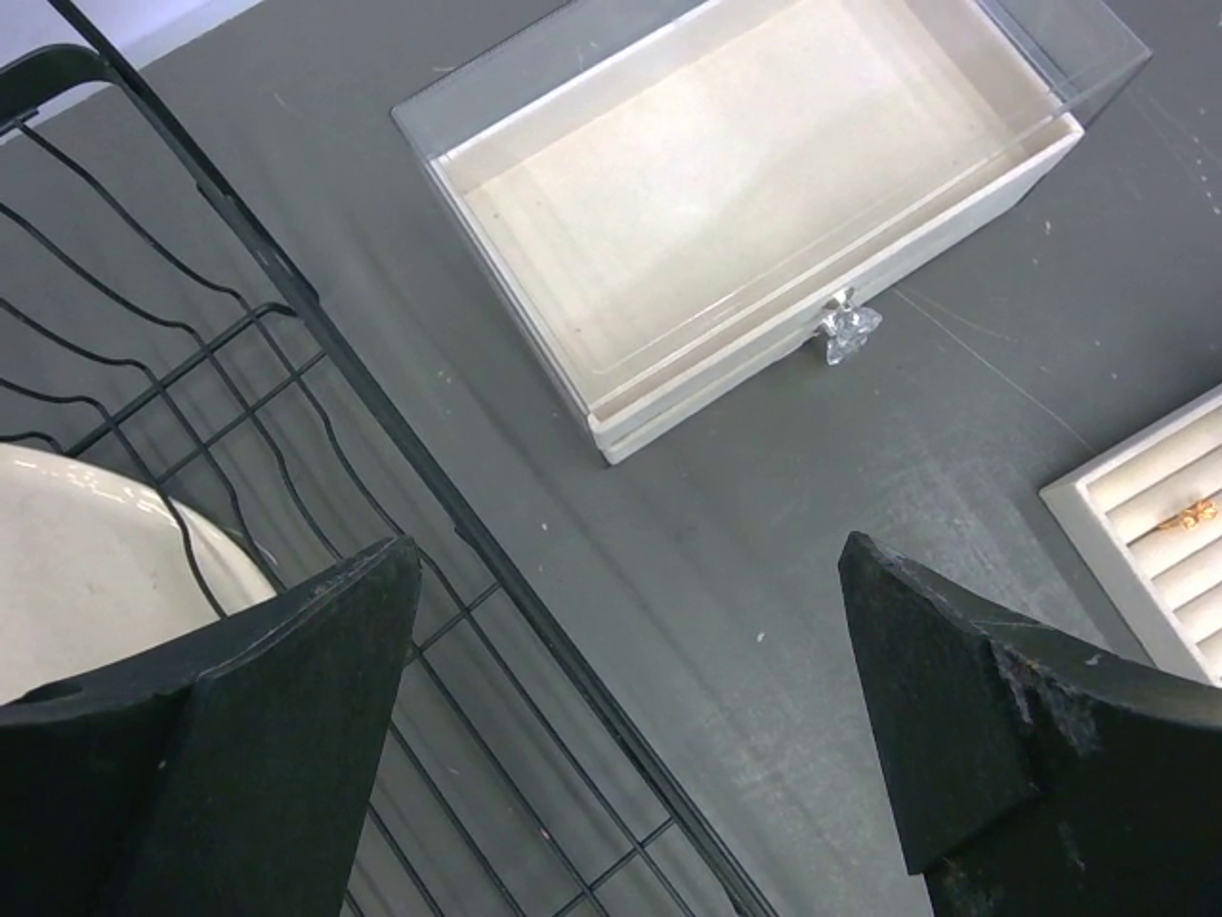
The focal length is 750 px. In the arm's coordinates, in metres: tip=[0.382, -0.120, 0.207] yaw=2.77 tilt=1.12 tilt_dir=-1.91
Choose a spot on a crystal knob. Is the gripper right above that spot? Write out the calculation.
Crystal knob: pixel (846, 329)
Spot straight below the gripper: (655, 605)
Error right in the image ≈ 0.079 m
Error up in the image ≈ 0.104 m
Image right, in the arm's axes = (cos(yaw), sin(yaw)) = (cos(2.77), sin(2.77)) = (-0.932, 0.363)
Image up, in the arm's axes = (-sin(yaw), cos(yaw)) = (-0.363, -0.932)
Move = error right · image right + error up · image up = 0.079 · (-0.932, 0.363) + 0.104 · (-0.363, -0.932) = (-0.111, -0.068) m
New position = tip + move = (0.382, -0.120) + (-0.111, -0.068) = (0.271, -0.188) m
Distance to move = √((-0.111)² + (-0.068)²) = 0.130 m
Lined up (within 0.02 m)? 0.130 ≥ 0.02, so no
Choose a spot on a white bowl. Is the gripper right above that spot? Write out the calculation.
White bowl: pixel (96, 574)
Spot straight below the gripper: (655, 605)
Error right in the image ≈ -0.220 m
Error up in the image ≈ 0.009 m
Image right, in the arm's axes = (cos(yaw), sin(yaw)) = (cos(2.77), sin(2.77)) = (-0.932, 0.363)
Image up, in the arm's axes = (-sin(yaw), cos(yaw)) = (-0.363, -0.932)
Move = error right · image right + error up · image up = -0.220 · (-0.932, 0.363) + 0.009 · (-0.363, -0.932) = (0.202, -0.088) m
New position = tip + move = (0.382, -0.120) + (0.202, -0.088) = (0.584, -0.208) m
Distance to move = √(0.202² + (-0.088)²) = 0.220 m
Lined up (within 0.02 m)? 0.220 ≥ 0.02, so no
